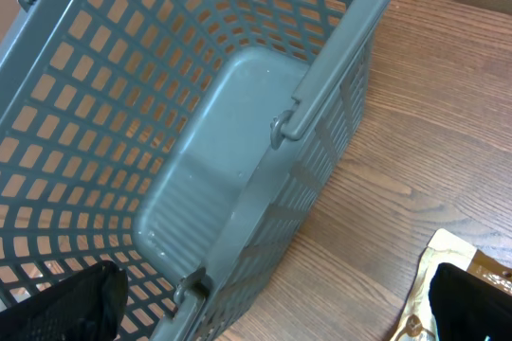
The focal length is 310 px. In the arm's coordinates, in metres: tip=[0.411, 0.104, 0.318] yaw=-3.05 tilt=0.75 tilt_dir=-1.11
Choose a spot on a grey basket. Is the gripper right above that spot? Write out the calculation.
Grey basket: pixel (203, 189)
Where the gripper would land: (349, 254)
Error right in the image ≈ -0.208 m
Error up in the image ≈ 0.090 m
Image right, in the arm's axes = (cos(yaw), sin(yaw)) = (cos(-3.05), sin(-3.05)) = (-0.996, -0.091)
Image up, in the arm's axes = (-sin(yaw), cos(yaw)) = (0.091, -0.996)
Move = error right · image right + error up · image up = -0.208 · (-0.996, -0.091) + 0.090 · (0.091, -0.996) = (0.215, -0.071) m
Goal = tip + move = (0.411, 0.104) + (0.215, -0.071) = (0.626, 0.033) m
Distance to move = √(0.215² + (-0.071)²) = 0.226 m
Lined up (within 0.02 m)? 0.226 ≥ 0.02, so no
